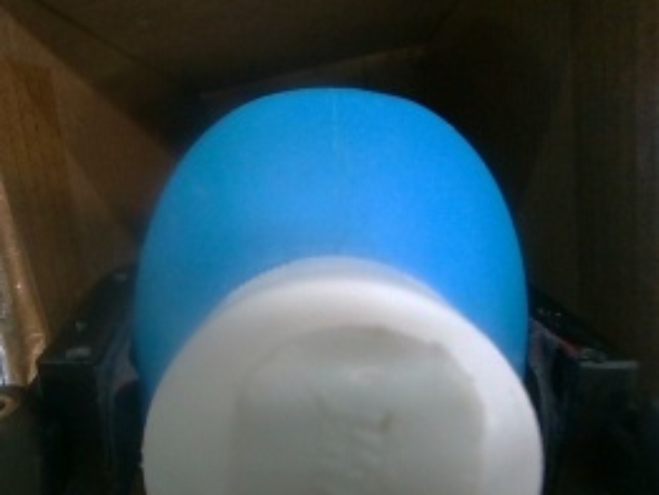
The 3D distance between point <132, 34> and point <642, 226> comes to 0.109 meters.
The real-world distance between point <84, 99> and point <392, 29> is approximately 0.114 meters.
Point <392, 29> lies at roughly 0.188 meters from the camera.
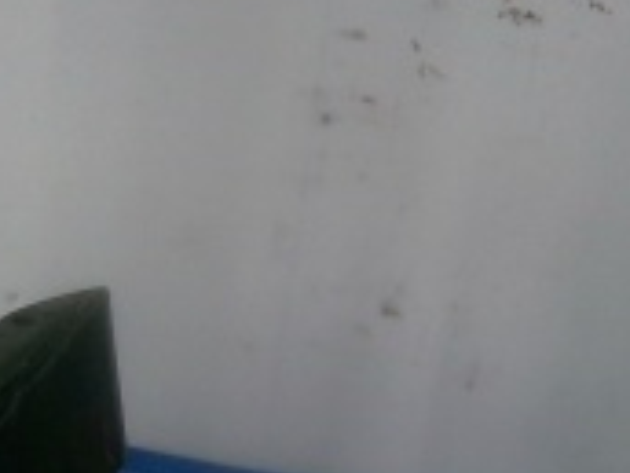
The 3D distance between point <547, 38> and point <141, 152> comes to 0.157 meters.
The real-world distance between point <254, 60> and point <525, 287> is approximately 0.132 meters.
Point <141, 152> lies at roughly 0.313 meters from the camera.
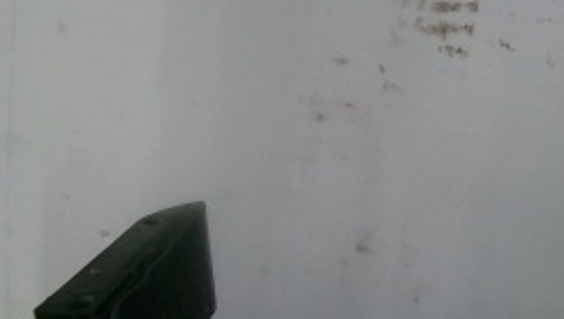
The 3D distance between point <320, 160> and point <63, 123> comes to 0.153 meters.
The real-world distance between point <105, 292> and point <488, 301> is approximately 0.242 meters.
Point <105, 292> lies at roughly 0.071 meters from the camera.
